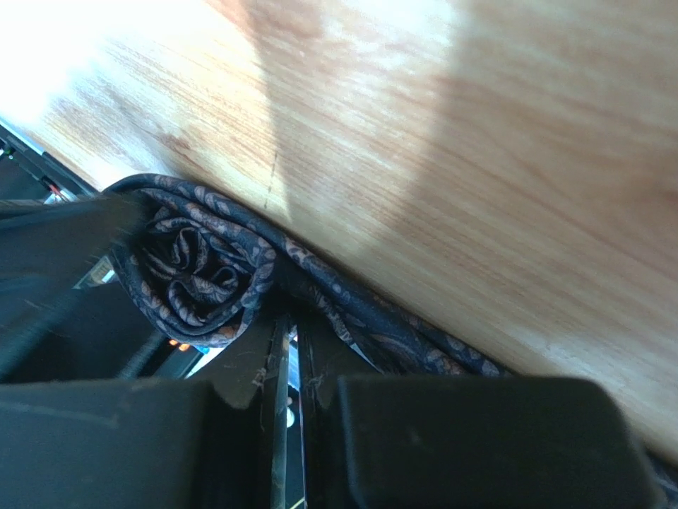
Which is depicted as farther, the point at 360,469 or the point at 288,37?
the point at 288,37

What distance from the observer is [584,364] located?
75 mm

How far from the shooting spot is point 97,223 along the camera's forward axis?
13.1 cm

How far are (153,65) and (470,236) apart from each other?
6.7 cm

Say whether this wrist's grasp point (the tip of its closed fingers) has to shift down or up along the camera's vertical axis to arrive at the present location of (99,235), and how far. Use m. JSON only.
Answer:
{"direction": "up", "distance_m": 0.022}

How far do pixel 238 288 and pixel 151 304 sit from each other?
32mm

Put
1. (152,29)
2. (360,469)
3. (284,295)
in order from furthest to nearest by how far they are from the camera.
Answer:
(284,295)
(152,29)
(360,469)

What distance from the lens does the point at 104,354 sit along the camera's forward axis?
0.175 meters

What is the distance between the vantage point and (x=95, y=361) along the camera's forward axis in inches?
6.83

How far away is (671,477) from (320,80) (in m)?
0.089

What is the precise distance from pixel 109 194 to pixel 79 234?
1.6cm

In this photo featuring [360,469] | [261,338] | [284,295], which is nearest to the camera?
[360,469]

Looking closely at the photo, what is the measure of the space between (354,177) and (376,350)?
5.2 centimetres

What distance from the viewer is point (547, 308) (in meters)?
0.068

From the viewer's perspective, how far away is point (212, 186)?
0.419 ft

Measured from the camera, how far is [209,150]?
0.345 ft

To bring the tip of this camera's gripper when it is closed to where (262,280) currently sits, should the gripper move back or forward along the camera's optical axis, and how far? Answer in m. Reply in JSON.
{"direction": "back", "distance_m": 0.030}

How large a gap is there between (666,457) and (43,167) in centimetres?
51.2

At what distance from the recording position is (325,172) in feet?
0.251

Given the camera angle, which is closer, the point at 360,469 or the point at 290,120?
the point at 360,469

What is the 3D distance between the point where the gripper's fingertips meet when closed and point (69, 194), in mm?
391

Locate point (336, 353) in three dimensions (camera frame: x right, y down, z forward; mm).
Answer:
(-1, 20, 94)

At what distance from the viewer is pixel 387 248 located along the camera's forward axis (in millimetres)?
86

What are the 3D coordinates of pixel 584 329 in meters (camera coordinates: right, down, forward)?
(0.034, 0.010, 0.066)

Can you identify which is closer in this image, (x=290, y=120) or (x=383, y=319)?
(x=290, y=120)

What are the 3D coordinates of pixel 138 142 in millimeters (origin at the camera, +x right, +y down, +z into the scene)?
(-65, -36, 141)

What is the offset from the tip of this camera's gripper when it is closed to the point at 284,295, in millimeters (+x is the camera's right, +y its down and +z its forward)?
(-1, -5, -25)
